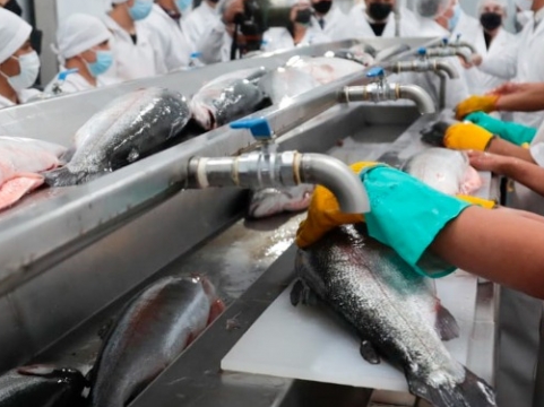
Prompt: Let's figure out how wide the metal pipe at <282, 174> is.
Response: approx. 0.05 meters

Prompt: Sanity check: how long is the metal pipe at <282, 174> really?
Response: approx. 0.23 meters

Prompt: What would you say the width of the green rubber glove at <408, 216> is?
Response: approx. 0.12 meters

